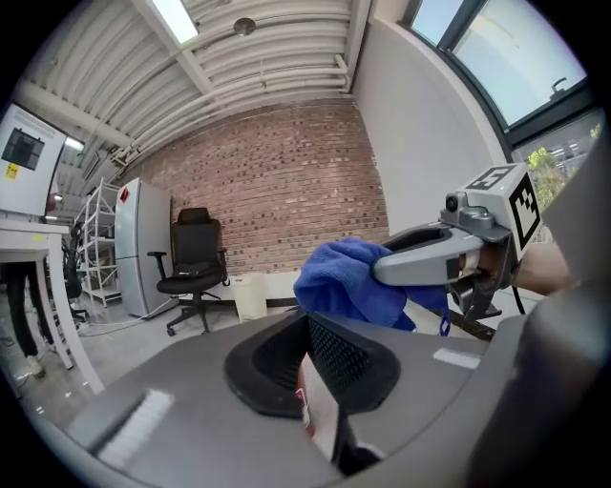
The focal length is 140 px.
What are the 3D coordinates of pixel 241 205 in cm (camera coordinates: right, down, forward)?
(-69.7, -40.2, 148.3)

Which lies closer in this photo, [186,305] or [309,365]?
[309,365]

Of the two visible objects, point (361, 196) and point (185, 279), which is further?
point (361, 196)

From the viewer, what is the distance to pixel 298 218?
4.789 ft

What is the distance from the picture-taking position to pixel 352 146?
1443mm

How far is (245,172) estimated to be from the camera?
58.43 inches

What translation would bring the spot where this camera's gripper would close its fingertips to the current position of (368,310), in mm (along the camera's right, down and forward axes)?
(45, 3, -3)

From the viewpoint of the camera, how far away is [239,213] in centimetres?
148.3

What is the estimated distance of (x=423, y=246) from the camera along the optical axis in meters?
0.102

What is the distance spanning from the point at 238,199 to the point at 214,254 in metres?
0.643

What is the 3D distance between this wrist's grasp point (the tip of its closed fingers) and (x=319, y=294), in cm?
1.1

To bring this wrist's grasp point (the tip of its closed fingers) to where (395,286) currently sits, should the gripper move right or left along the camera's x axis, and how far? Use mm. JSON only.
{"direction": "right", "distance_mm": 74}

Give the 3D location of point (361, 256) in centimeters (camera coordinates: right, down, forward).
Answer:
(4.9, 1.3, 11.9)

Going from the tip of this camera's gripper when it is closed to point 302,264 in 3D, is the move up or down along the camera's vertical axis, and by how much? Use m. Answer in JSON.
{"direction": "down", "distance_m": 0.179}

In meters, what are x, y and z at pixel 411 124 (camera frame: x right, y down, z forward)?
(0.824, -0.903, 0.759)

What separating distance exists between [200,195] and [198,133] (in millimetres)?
1061

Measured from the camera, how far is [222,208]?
1491 millimetres

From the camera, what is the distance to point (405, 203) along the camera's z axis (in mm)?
1105

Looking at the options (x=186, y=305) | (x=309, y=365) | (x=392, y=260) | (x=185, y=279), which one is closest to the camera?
(x=392, y=260)

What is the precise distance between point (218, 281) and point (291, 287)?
704 mm

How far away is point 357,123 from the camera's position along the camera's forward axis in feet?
4.729

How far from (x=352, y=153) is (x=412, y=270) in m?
1.755

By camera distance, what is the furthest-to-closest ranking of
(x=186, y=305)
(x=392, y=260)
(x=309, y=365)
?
(x=186, y=305)
(x=309, y=365)
(x=392, y=260)

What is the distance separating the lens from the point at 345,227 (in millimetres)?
1443

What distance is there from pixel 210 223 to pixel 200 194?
47.0cm

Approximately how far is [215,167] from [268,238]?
115.9 cm
